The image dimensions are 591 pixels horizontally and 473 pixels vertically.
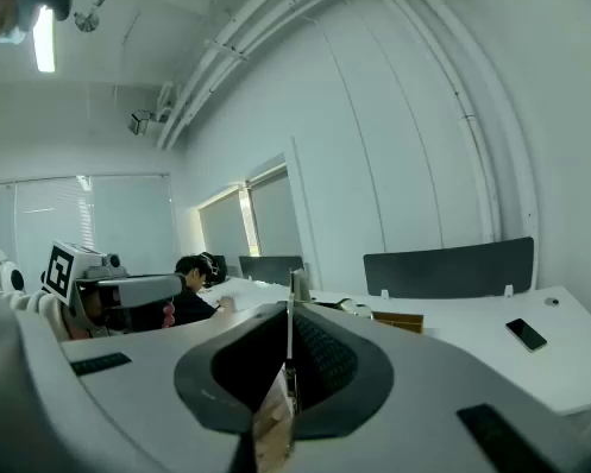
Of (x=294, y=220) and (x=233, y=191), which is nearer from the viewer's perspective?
(x=294, y=220)

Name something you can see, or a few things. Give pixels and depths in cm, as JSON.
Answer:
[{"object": "container", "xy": [398, 321], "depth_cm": 55.8}]

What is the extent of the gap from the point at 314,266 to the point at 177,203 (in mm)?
2445

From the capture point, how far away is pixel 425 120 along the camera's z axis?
0.681m

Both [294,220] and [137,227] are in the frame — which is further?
[137,227]

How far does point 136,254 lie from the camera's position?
207.2cm

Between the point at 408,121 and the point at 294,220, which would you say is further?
the point at 294,220

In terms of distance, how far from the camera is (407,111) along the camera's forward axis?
71.7cm

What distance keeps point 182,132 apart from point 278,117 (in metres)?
2.356

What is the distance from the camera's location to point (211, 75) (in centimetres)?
120.8

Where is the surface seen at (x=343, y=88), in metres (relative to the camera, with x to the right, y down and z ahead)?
(0.309, -0.907, 0.875)

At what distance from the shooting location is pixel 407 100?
697 millimetres

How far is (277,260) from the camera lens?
1.382 m

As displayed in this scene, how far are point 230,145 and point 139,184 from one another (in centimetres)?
171.9

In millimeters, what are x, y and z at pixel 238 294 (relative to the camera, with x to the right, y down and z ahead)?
(-465, 483, 1428)

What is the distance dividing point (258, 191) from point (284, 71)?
3.729 feet

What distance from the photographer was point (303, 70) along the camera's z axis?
3.231ft

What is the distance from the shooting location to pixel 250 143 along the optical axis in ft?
4.809
